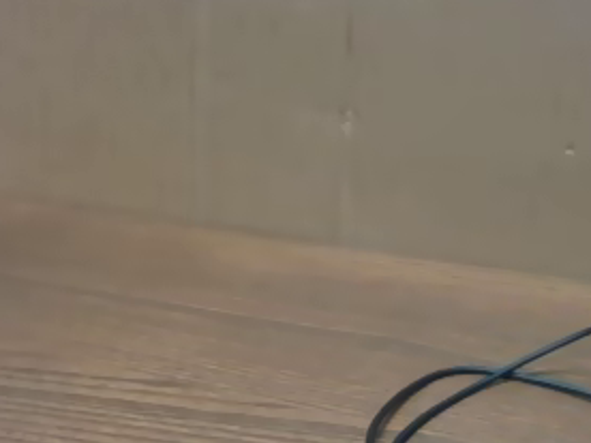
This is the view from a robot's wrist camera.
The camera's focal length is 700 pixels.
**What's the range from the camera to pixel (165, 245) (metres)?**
0.653

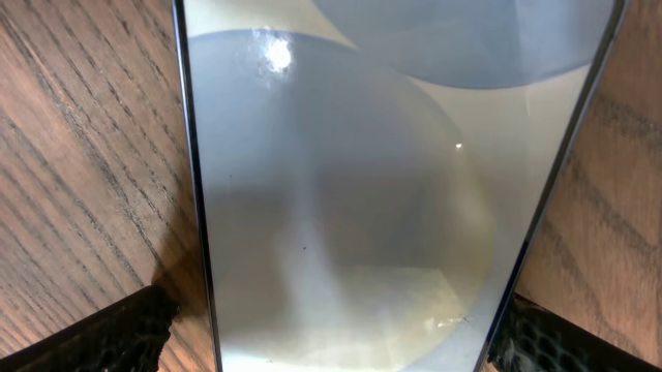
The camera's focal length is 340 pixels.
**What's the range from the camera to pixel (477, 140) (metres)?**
0.076

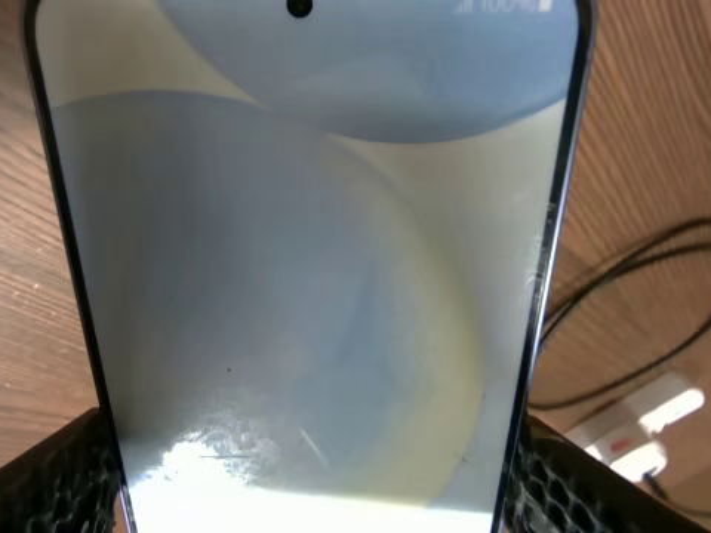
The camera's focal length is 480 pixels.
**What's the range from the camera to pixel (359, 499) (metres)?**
0.089

